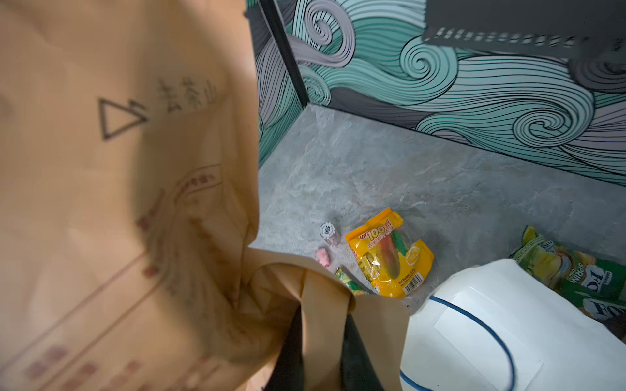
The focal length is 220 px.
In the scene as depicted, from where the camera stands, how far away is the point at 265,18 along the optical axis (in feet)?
2.161

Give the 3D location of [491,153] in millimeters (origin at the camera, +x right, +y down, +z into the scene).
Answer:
(450, -97, 585)

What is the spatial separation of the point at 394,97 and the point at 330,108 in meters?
0.256

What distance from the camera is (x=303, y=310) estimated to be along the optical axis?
0.255ft

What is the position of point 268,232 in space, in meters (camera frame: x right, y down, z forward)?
(-0.159, 0.112, 0.657)

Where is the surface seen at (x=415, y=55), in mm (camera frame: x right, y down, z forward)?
(229, -314, 538)

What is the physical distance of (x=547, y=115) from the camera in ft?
1.558

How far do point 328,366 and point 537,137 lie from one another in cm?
70.0

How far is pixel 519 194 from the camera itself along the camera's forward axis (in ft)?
1.707

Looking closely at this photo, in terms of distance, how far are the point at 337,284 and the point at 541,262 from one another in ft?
1.738

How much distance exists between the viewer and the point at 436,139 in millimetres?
649

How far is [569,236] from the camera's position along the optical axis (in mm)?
458

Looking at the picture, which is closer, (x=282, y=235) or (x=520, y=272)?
(x=520, y=272)

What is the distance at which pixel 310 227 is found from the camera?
0.625 metres

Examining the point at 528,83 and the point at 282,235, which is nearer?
the point at 528,83

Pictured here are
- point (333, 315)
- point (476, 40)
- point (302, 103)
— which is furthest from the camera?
point (302, 103)

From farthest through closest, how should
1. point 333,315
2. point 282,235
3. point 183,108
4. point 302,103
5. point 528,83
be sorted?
point 302,103 > point 282,235 > point 528,83 > point 333,315 > point 183,108

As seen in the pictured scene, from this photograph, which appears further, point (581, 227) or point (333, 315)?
point (581, 227)

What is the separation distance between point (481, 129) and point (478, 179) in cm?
13.1

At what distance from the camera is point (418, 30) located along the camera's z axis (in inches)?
19.40

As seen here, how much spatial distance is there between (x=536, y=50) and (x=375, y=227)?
14.62 inches

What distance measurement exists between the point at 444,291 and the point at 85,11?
30.8 cm

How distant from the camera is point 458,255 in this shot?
0.497 meters
